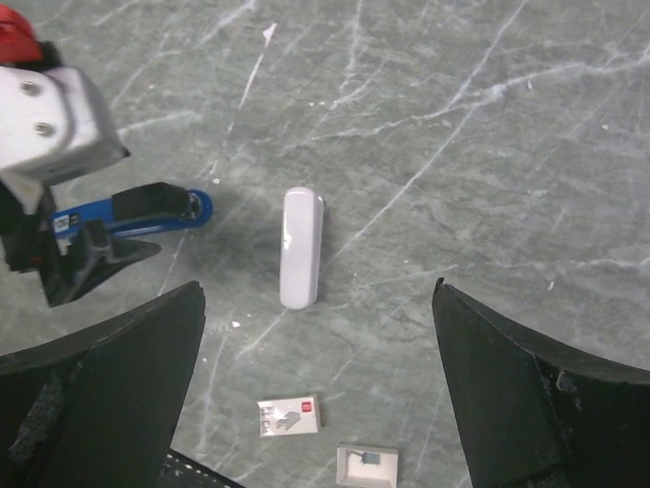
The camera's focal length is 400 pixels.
how far forward along the tool axis is the white oblong bar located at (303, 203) relative to the finger tips
I need it in inches. Roughly 6.2 inches.
The white oblong bar — left of the gripper or not? Return a boolean. True
